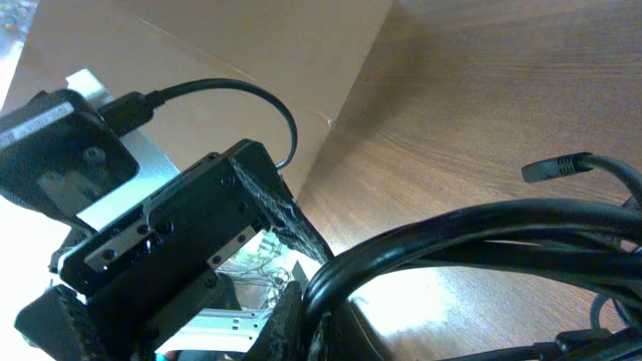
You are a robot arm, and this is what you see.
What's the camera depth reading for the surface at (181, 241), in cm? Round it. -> 18
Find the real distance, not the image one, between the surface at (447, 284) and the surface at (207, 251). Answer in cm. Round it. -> 40
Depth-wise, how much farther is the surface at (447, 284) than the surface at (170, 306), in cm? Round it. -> 29
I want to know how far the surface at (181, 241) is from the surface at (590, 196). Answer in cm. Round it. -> 42
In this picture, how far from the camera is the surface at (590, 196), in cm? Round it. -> 36
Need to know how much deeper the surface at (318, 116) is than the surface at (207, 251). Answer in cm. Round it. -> 81
